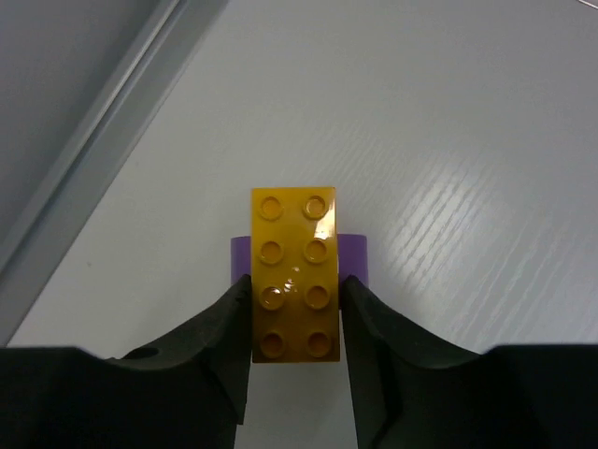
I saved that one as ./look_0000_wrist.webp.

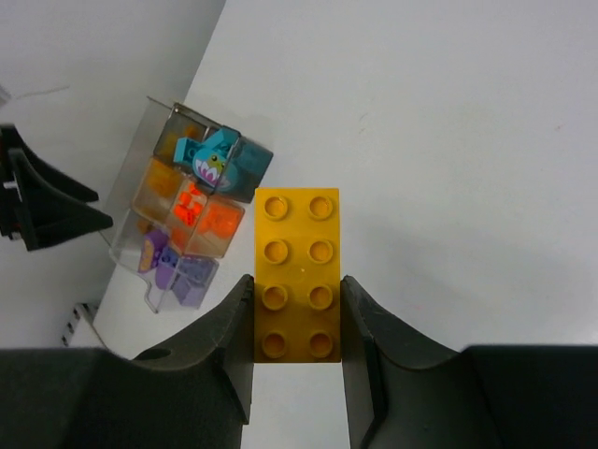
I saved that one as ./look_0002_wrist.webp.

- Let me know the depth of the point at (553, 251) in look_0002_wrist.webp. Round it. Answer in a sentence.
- The point at (553, 251) in look_0002_wrist.webp is at a depth of 27cm.
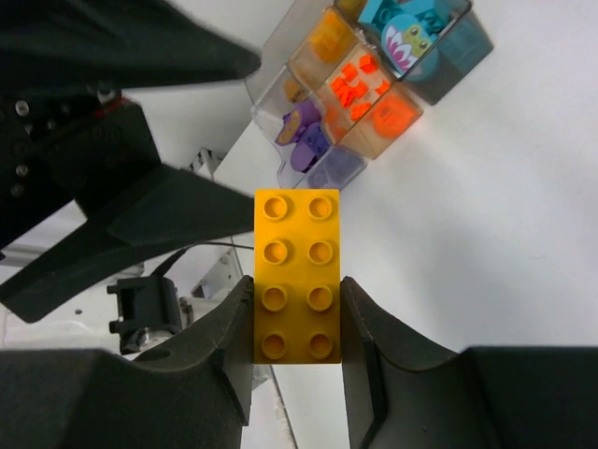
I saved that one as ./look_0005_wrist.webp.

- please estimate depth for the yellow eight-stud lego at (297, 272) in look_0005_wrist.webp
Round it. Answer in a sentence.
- The yellow eight-stud lego at (297, 272) in look_0005_wrist.webp is at a depth of 13cm.
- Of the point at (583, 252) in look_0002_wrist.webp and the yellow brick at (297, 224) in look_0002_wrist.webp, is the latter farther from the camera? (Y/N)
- N.
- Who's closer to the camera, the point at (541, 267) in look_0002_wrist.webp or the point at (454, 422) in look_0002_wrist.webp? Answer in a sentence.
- In the depth comparison of the point at (541, 267) in look_0002_wrist.webp and the point at (454, 422) in look_0002_wrist.webp, the closer one is the point at (454, 422) in look_0002_wrist.webp.
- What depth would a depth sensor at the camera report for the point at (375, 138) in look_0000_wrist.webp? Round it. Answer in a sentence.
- The distance from the camera to the point at (375, 138) in look_0000_wrist.webp comes out to 17cm.
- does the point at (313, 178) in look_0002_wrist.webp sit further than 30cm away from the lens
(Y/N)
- Y.
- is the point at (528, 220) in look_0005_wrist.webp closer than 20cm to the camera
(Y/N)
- N.
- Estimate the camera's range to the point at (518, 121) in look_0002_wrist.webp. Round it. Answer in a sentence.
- The photo places the point at (518, 121) in look_0002_wrist.webp at a depth of 30cm.
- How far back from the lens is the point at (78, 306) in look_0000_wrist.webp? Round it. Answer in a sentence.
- Seen from the camera, the point at (78, 306) in look_0000_wrist.webp lies at a depth of 18cm.
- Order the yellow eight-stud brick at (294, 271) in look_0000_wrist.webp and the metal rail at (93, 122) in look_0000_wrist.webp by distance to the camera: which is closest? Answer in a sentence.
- Of the yellow eight-stud brick at (294, 271) in look_0000_wrist.webp and the metal rail at (93, 122) in look_0000_wrist.webp, the lower depth value goes to the yellow eight-stud brick.
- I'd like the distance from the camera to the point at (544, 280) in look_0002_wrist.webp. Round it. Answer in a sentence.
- The estimated depth of the point at (544, 280) in look_0002_wrist.webp from the camera is 27cm.
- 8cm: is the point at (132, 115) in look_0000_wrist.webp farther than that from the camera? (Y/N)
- Y.
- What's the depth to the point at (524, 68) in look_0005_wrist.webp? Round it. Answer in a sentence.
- The point at (524, 68) in look_0005_wrist.webp appears at a camera distance of 31cm.
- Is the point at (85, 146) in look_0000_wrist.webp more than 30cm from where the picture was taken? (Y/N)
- N.
